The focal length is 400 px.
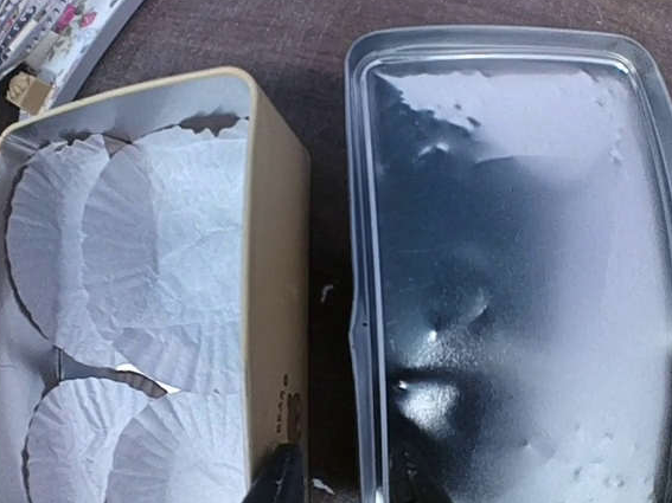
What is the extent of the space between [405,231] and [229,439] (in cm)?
9.0

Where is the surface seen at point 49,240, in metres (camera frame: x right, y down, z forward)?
(-0.112, -0.004, 0.130)

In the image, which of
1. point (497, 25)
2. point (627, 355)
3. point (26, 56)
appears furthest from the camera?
point (26, 56)

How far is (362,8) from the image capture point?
142mm

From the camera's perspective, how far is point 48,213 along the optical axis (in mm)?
129

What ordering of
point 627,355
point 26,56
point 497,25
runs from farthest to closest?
point 26,56 > point 497,25 > point 627,355

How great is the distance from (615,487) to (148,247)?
0.624 feet

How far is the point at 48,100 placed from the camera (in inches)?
6.69

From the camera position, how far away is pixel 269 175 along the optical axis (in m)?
0.10

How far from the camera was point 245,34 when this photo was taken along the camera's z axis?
0.15m

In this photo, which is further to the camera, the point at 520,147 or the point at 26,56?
the point at 26,56

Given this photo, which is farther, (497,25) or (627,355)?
(497,25)

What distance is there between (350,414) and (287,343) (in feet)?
0.12

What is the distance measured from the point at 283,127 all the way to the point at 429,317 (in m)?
0.07

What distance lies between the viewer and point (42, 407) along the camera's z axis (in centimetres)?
12.0

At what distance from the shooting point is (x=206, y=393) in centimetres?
12.5

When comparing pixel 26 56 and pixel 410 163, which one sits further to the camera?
pixel 26 56

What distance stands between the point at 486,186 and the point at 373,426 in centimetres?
8.6

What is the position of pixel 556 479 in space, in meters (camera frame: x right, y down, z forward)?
(0.074, 0.078, 0.107)

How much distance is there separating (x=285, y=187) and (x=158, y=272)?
2.43 inches

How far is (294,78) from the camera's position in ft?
0.47

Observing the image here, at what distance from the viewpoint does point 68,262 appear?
5.30 inches

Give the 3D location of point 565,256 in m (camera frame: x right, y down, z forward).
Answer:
(0.075, 0.002, 0.117)
